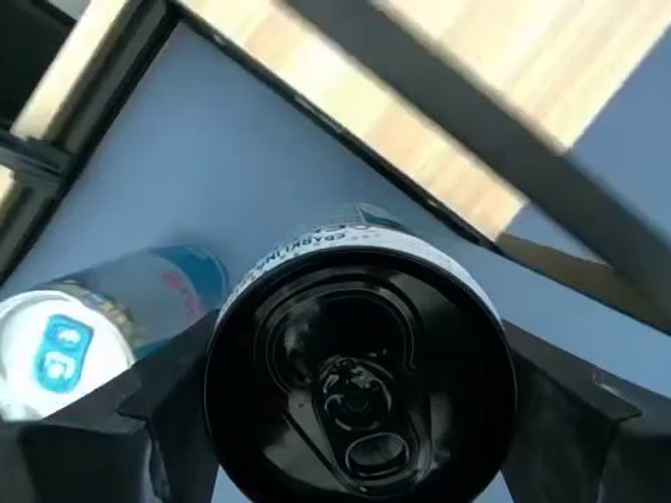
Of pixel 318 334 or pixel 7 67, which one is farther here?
pixel 7 67

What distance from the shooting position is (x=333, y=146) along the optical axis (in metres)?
0.258

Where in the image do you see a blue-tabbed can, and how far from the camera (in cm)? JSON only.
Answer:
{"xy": [53, 348], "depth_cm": 13.3}

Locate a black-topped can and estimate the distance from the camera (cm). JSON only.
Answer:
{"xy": [361, 377], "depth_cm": 7.8}

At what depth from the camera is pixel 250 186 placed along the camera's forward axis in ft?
0.847

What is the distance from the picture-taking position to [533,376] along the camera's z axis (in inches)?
2.90

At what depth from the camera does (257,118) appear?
0.254m

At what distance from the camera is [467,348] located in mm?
80

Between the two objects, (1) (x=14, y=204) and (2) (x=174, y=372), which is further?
(1) (x=14, y=204)

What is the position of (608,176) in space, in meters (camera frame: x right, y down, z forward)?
(0.154, -0.042, 0.264)

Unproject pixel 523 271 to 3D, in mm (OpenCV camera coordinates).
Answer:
(109, 12, 269)

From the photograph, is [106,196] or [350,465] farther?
[106,196]

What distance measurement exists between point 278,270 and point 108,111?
219 mm

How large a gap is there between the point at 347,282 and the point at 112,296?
94 millimetres

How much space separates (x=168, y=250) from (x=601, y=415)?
0.210 m

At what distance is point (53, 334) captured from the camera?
0.432 feet

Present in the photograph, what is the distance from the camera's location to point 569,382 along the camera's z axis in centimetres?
6.8

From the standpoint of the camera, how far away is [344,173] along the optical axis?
0.260 meters

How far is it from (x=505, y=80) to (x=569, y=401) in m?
0.183
